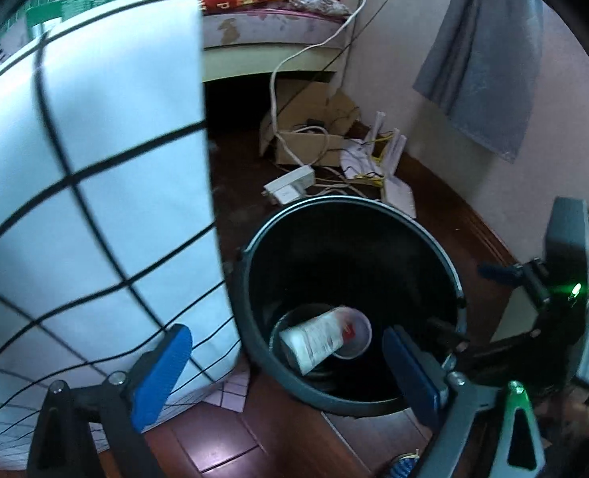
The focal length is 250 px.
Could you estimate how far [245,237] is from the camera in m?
0.54

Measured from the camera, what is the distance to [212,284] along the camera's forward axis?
0.10 m

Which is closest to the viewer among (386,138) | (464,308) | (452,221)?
(464,308)

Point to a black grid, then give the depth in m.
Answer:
(92, 187), 0.045 m

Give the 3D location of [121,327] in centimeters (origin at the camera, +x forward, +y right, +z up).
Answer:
(7.7, -7.2, -3.5)

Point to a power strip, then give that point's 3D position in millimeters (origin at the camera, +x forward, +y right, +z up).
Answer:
(288, 187), at (584, -14, 126)

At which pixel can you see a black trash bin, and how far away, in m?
[332,201], 0.287 m

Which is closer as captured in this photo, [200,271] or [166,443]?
[200,271]

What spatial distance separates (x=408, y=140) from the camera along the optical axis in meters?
0.73

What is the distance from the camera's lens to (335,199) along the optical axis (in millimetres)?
287

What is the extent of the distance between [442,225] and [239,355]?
0.71 meters

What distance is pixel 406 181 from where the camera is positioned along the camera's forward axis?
765mm

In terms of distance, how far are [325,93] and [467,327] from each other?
0.87m

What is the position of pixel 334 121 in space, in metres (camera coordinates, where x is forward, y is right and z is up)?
(0.752, 0.136, 0.400)

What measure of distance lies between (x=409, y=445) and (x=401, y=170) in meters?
0.80

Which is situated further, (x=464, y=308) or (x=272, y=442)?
(x=272, y=442)

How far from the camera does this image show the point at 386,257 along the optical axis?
0.32 meters

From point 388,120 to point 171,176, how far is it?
2.892 feet

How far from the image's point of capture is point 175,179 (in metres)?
0.06

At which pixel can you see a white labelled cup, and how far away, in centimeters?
[316, 340], 31.8 centimeters

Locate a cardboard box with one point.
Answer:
[312, 147]

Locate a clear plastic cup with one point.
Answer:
[358,332]

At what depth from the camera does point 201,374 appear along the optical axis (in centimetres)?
15.2
